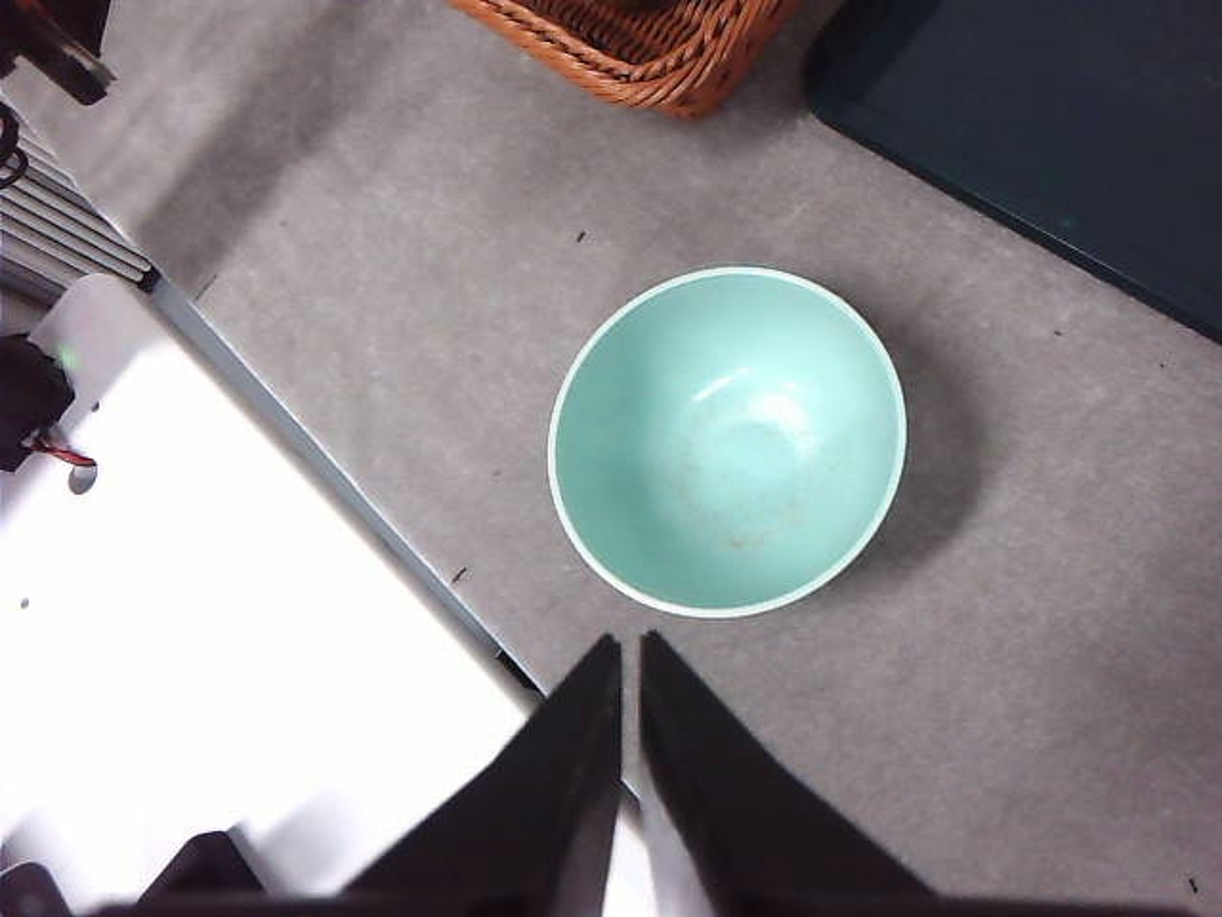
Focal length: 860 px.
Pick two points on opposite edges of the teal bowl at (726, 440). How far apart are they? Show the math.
True span ~ 11.8 cm
Edges: (548, 443), (905, 443)
Apparent span = 905 - 548 = 357 px
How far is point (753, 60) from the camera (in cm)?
36.7
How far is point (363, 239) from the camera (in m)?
0.426
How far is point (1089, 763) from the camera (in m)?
0.273
